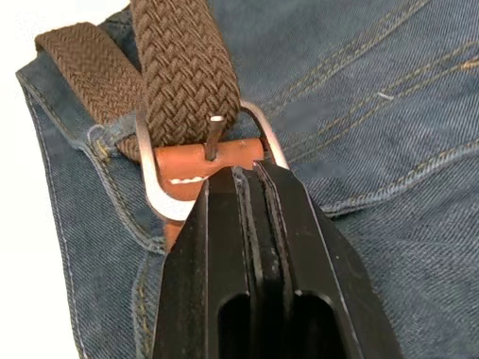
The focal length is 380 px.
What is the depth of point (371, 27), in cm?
17.6
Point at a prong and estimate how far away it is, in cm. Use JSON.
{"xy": [211, 135], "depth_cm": 10.1}
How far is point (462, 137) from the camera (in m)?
0.113
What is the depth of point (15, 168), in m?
0.223
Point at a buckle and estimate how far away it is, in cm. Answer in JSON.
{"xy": [151, 196], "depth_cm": 9.5}
